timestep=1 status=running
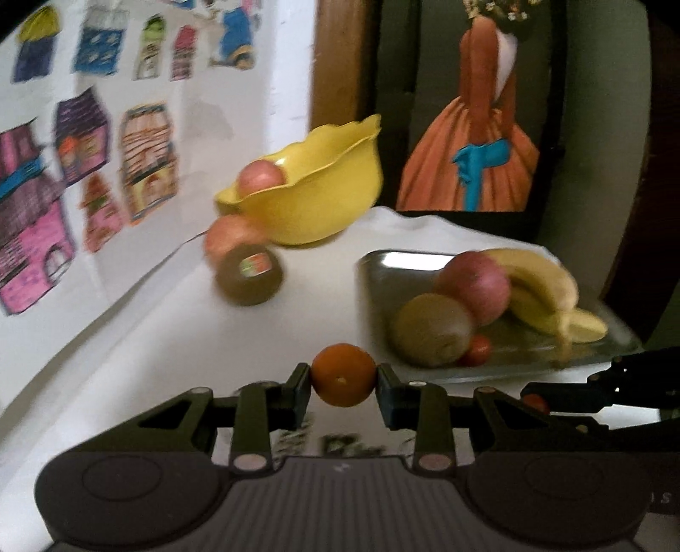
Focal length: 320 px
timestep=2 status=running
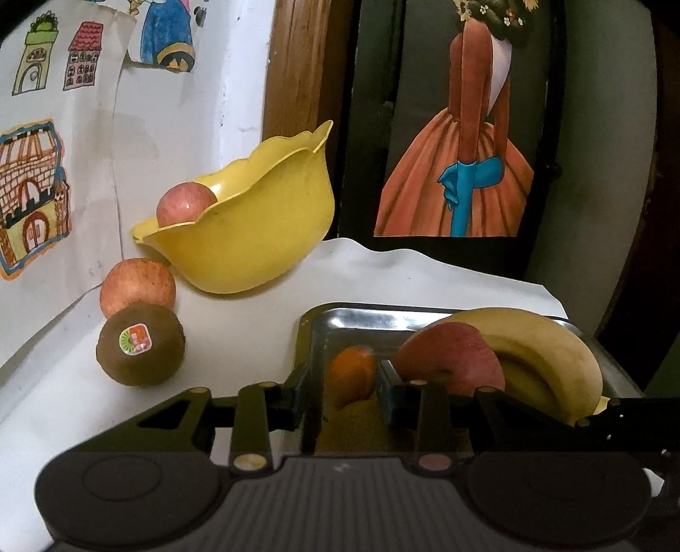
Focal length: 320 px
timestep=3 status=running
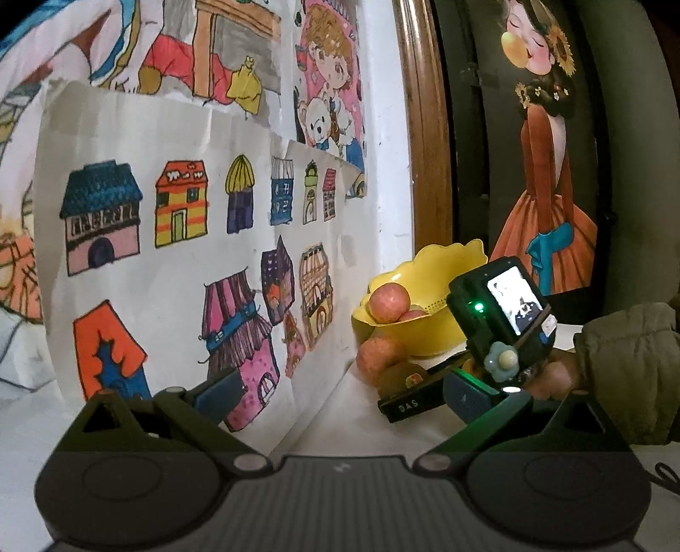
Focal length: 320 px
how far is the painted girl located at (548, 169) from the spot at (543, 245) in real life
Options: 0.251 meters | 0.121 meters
0.251 meters

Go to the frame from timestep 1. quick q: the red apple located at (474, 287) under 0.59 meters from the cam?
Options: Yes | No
Yes

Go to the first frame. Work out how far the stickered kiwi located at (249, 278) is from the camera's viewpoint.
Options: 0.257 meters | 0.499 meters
0.257 meters

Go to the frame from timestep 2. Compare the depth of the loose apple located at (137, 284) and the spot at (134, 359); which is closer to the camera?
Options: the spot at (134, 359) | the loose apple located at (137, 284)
the spot at (134, 359)

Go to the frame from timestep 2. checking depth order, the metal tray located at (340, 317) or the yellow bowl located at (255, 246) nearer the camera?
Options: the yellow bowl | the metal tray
the yellow bowl

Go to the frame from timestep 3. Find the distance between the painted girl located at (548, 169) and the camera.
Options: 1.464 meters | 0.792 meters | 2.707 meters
0.792 meters

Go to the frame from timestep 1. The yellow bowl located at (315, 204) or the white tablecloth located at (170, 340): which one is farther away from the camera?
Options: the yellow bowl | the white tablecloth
the yellow bowl

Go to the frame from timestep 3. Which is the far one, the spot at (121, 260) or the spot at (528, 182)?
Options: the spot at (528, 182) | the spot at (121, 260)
the spot at (528, 182)

